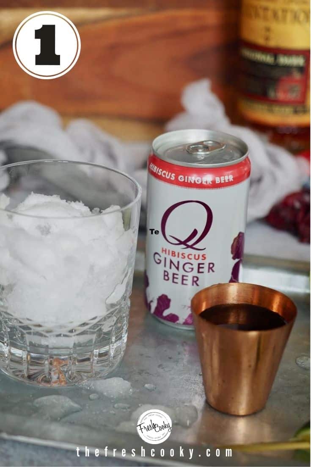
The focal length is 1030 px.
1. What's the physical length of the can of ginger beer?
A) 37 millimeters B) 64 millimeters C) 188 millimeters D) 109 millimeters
D
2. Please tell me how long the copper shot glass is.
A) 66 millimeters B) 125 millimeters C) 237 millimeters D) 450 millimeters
A
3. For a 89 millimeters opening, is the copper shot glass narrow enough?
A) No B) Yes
B
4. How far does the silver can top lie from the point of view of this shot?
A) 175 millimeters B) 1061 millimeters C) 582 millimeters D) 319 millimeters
C
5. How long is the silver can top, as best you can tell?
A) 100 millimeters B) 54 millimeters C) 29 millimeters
B
